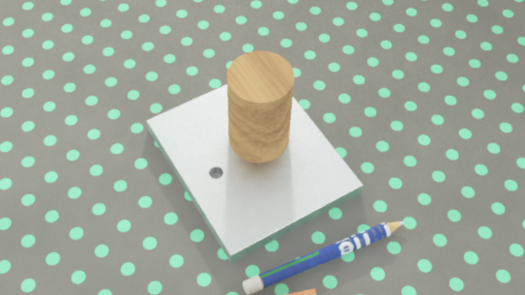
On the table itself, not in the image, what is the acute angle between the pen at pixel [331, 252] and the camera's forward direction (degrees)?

63

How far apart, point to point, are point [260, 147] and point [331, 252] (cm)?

8

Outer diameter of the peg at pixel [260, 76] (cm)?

4

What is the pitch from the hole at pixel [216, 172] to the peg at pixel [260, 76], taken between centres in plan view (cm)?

4

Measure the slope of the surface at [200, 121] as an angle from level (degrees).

0

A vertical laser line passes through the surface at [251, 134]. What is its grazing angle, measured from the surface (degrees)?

0

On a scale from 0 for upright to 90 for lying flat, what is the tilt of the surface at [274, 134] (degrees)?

0

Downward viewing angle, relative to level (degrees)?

56

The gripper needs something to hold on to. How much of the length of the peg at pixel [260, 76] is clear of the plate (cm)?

6

